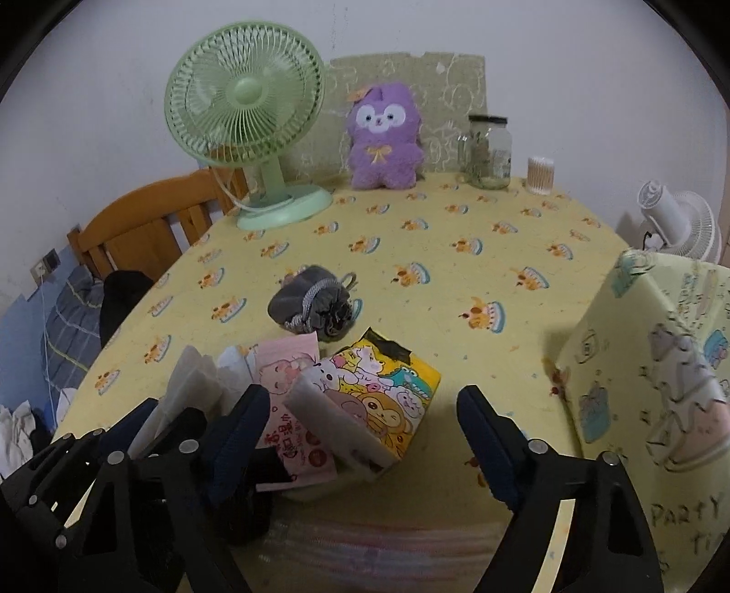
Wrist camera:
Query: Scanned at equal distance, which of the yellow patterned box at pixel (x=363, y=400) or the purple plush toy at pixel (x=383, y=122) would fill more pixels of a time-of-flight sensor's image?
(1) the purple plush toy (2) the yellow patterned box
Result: (1) the purple plush toy
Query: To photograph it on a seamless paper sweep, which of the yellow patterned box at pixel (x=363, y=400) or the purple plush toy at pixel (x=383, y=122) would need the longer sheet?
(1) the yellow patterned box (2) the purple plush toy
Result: (2) the purple plush toy
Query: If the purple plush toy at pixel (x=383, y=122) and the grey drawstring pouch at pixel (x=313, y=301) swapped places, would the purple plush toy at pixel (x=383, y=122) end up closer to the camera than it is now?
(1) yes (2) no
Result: (1) yes
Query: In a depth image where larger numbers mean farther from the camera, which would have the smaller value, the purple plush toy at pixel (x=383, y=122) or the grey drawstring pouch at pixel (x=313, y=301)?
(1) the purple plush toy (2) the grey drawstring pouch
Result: (2) the grey drawstring pouch
